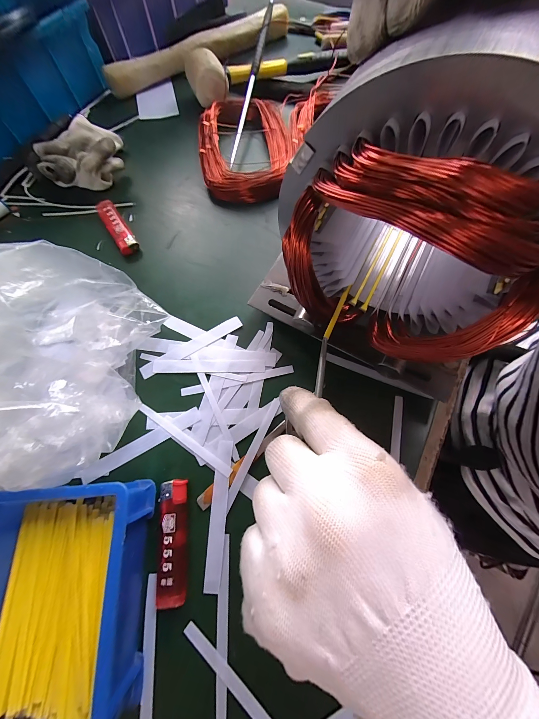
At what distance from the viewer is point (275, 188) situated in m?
0.322

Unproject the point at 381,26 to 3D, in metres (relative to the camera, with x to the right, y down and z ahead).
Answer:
(0.047, -0.140, 0.108)

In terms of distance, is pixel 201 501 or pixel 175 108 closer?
pixel 201 501

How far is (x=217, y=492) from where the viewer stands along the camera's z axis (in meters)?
0.215

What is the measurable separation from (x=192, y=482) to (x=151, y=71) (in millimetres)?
586

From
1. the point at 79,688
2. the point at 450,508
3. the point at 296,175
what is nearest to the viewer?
the point at 296,175

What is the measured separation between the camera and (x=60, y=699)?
15.7 centimetres

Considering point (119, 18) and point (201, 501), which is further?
point (119, 18)

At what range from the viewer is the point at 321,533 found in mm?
87

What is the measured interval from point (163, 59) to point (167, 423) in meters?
0.542

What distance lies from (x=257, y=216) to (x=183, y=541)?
0.346 metres

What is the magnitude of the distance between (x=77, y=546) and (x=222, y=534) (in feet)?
0.335

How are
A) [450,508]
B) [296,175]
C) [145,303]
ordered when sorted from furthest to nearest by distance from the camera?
[450,508] > [145,303] > [296,175]

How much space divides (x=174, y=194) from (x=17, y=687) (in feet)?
1.503

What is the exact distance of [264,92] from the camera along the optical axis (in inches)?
15.39

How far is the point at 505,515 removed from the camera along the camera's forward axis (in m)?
0.313

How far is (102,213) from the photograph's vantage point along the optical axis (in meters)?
0.311

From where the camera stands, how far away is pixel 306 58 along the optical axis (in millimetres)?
397

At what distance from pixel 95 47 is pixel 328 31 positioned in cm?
39.0

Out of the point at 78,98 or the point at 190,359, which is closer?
the point at 190,359

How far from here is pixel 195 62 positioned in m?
0.348

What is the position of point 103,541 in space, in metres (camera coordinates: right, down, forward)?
(-0.115, 0.127, 0.180)

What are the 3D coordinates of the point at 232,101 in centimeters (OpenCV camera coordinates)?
(-5.2, -36.4, 36.5)
